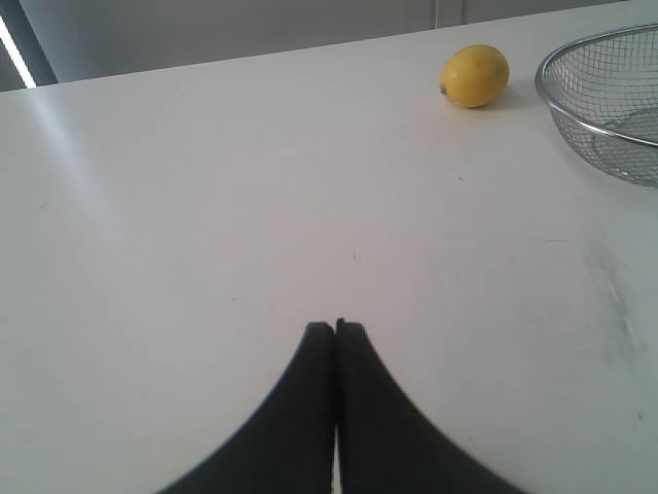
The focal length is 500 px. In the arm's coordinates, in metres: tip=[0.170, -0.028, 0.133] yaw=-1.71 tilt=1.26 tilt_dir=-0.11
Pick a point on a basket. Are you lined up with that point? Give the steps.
Basket: pixel (597, 82)
Going straight down, the gripper lands: below the picture
Offset right in the picture: about 0.221 m
Offset up in the picture: about 0.345 m
Picture right, in the arm's axes = (cos(yaw), sin(yaw)) = (cos(-1.71), sin(-1.71)) = (-0.139, -0.990)
Picture up, in the arm's axes = (-sin(yaw), cos(yaw)) = (0.990, -0.139)
Move = offset right * picture right + offset up * picture up = 0.221 * (-0.139, -0.990) + 0.345 * (0.990, -0.139) = (0.311, -0.267) m
Goal = tip + move = (0.170, -0.028) + (0.311, -0.267) = (0.481, -0.295) m
Length of the move = sqrt(0.311^2 + (-0.267)^2) = 0.410 m
Lined up (within 0.02 m)? 0.410 >= 0.02, so no
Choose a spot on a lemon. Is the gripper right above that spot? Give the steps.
Lemon: pixel (474, 79)
Going straight down, the gripper lands: below the picture
Offset right in the picture: about 0.124 m
Offset up in the picture: about 0.372 m
Picture right, in the arm's axes = (cos(yaw), sin(yaw)) = (cos(-1.71), sin(-1.71)) = (-0.139, -0.990)
Picture up, in the arm's axes = (-sin(yaw), cos(yaw)) = (0.990, -0.139)
Move = offset right * picture right + offset up * picture up = 0.124 * (-0.139, -0.990) + 0.372 * (0.990, -0.139) = (0.351, -0.174) m
Goal = tip + move = (0.170, -0.028) + (0.351, -0.174) = (0.521, -0.202) m
Length of the move = sqrt(0.351^2 + (-0.174)^2) = 0.392 m
Lined up (within 0.02 m)? 0.392 >= 0.02, so no
